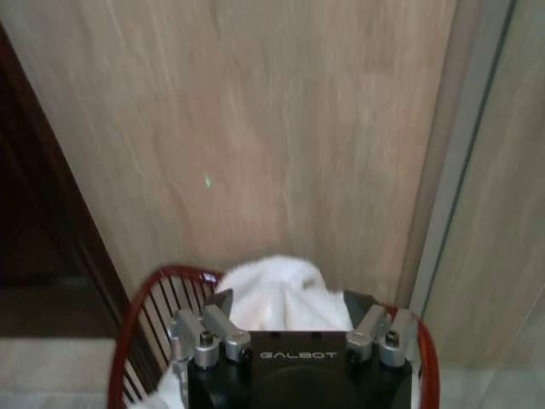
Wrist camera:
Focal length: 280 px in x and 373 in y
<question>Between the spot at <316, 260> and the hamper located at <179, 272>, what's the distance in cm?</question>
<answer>22.1 centimeters</answer>
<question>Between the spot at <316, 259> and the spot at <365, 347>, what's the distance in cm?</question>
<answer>31.5 centimeters</answer>
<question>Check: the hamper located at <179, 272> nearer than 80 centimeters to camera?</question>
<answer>yep</answer>
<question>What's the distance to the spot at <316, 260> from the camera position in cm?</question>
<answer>43.9 centimeters</answer>
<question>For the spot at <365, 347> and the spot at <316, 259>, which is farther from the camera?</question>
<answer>the spot at <316, 259></answer>
